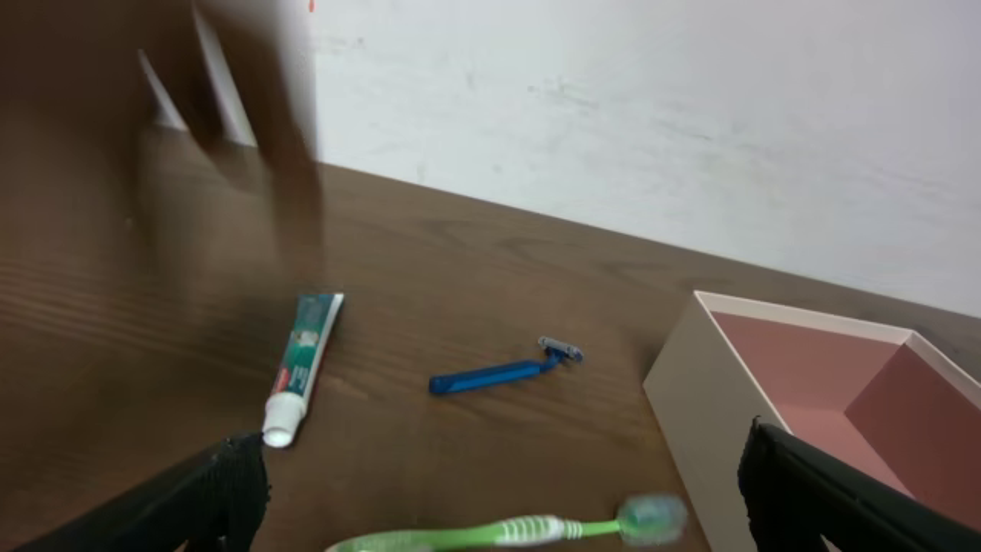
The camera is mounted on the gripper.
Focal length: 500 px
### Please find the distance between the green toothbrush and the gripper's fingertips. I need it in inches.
Distance is 8.4 inches.

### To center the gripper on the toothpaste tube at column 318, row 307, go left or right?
Looks like left.

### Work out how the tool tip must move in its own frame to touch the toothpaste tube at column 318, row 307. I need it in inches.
Move 4.9 inches to the left, 4.0 inches down and 9.2 inches forward.

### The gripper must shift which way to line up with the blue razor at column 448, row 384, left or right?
Left, judging by the image.

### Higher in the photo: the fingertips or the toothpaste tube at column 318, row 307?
The toothpaste tube at column 318, row 307 is higher in the photo.

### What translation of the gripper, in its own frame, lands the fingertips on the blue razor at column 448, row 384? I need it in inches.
Measured from the fingertips in the gripper's own frame, the blue razor at column 448, row 384 lies 1.2 inches to the left, 5.4 inches down and 7.7 inches forward.

